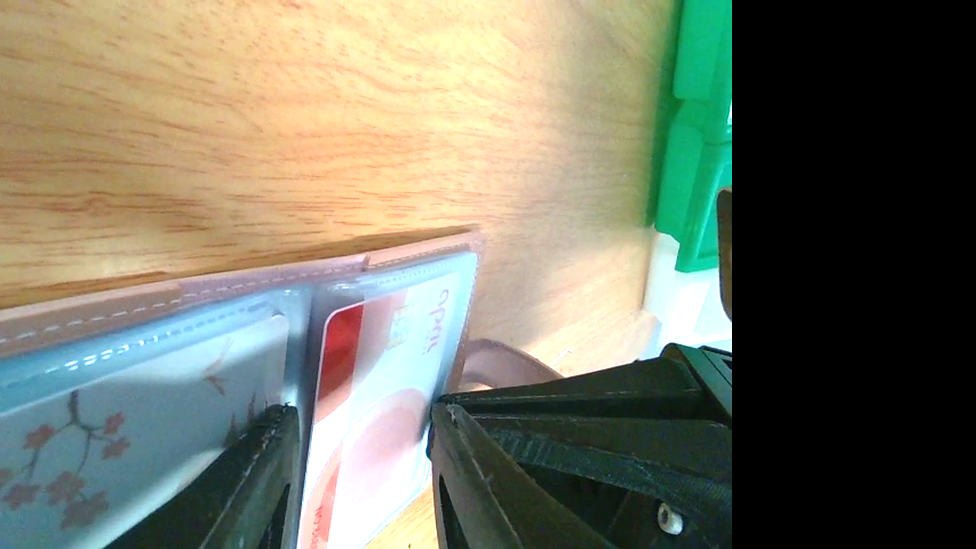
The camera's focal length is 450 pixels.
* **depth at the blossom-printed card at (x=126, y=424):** 69 mm
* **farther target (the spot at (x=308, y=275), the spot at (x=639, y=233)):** the spot at (x=639, y=233)
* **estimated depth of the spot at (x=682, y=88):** 246 mm
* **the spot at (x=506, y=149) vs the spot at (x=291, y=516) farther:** the spot at (x=506, y=149)
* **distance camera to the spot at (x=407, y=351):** 119 mm
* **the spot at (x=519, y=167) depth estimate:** 153 mm
